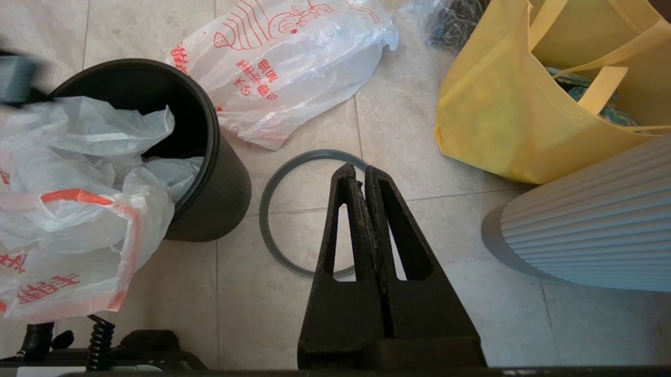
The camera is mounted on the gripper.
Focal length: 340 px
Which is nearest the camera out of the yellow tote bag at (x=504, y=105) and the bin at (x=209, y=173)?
bin

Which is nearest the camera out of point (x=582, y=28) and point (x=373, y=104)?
point (x=582, y=28)

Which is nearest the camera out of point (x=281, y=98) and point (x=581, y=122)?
point (x=581, y=122)

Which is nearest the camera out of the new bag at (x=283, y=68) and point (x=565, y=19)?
point (x=565, y=19)

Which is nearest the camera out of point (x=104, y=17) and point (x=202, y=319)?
point (x=202, y=319)

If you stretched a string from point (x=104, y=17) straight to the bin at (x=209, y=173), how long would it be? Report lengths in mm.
714

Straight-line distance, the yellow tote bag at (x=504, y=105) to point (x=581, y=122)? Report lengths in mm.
168

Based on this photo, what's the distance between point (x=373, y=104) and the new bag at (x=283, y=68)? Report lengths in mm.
204

